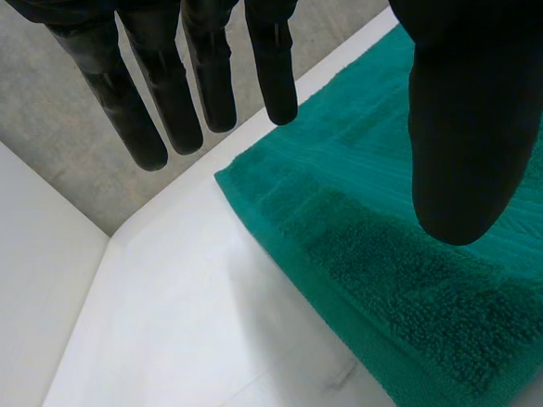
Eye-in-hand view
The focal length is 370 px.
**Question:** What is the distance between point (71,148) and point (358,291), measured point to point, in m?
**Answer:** 0.613 m

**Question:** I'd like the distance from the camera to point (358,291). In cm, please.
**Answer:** 16.5 cm

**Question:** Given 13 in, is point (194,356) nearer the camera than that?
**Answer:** yes

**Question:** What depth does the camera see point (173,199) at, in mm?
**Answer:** 567 mm

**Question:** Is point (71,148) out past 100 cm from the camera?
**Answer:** no

